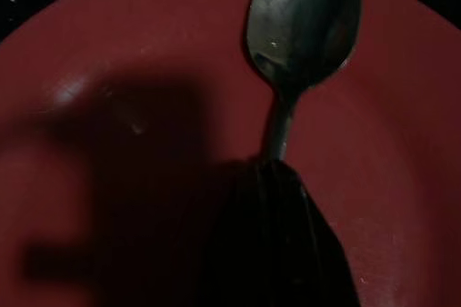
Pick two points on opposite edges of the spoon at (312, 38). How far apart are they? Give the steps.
Actual span ≈ 3.4 cm
Edges: (247, 31), (354, 44)
Span in pixels = √((354 − 247)² + (44 − 31)²) = 108 px
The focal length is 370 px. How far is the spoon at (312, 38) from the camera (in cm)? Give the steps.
Distance = focal length × actual span / span in pixels = 370 × 3.4 / 108 = 11.6 cm
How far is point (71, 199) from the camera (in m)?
0.126
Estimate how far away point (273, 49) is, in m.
0.121
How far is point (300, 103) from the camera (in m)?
0.124
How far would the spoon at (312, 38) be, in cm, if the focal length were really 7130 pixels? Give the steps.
Distance = focal length × actual span / span in pixels = 7130 × 3.4 / 108 = 224.5 cm
